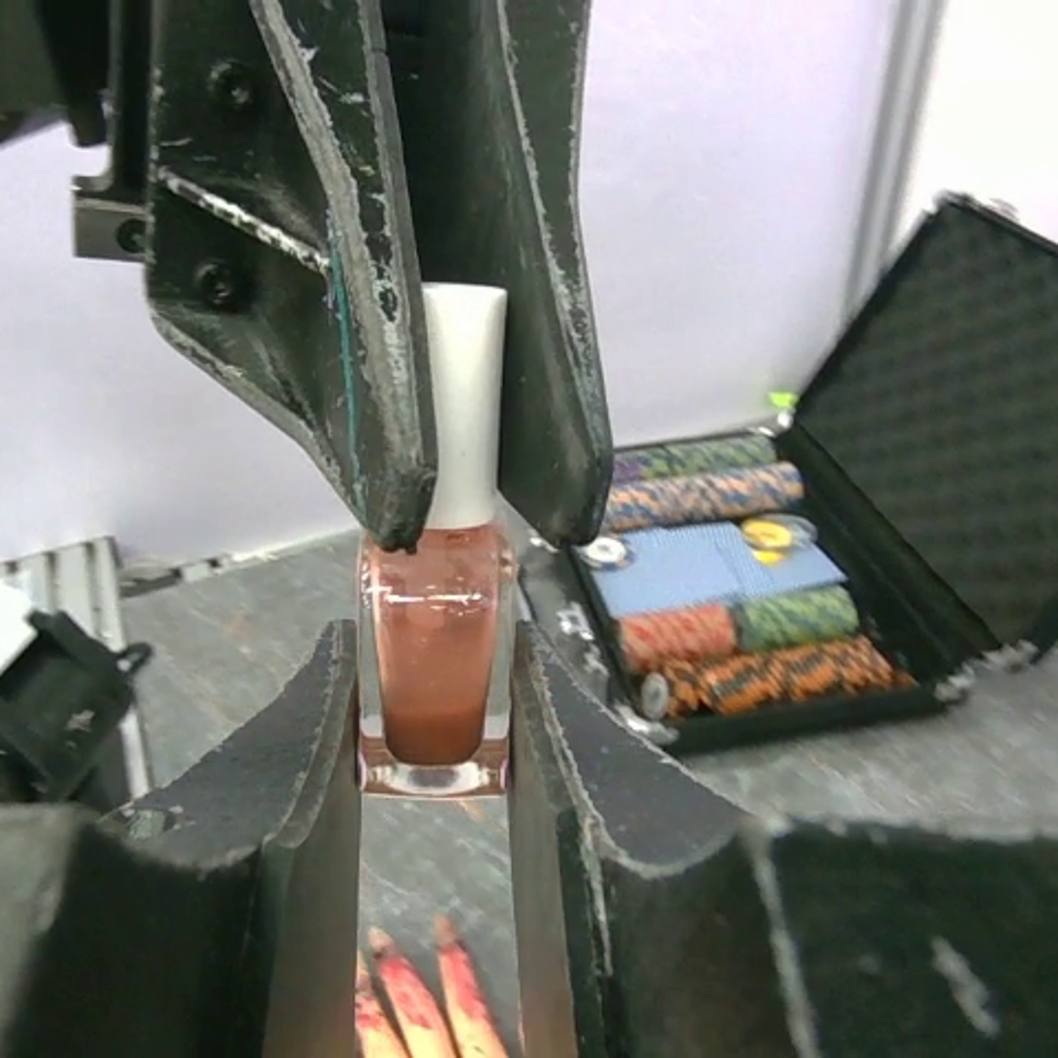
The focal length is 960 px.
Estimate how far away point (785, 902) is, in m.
0.04
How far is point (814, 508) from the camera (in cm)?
69.5
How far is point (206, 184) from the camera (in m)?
0.14
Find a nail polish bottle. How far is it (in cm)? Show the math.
Pixel: (439, 585)
Edge pixels: (437, 285), (437, 794)
Apparent size = 794 - 285 = 509 px
Actual size ~ 6.4 cm
Depth = focal length * actual size / apparent size = 960 * 6.4 / 509 = 12.1 cm
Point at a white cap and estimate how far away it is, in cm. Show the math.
Pixel: (466, 309)
Edge pixels: (465, 285), (465, 527)
Apparent size = 527 - 285 = 242 px
Actual size ~ 2.9 cm
Depth = focal length * actual size / apparent size = 960 * 2.9 / 242 = 11.5 cm
